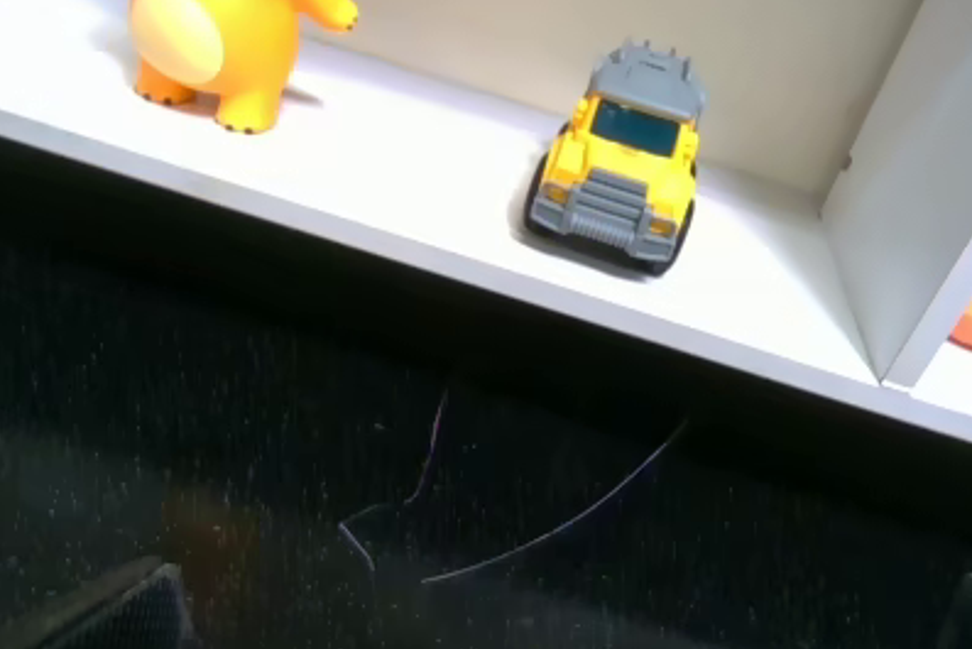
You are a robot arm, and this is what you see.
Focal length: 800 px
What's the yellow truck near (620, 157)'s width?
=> 5.4 cm
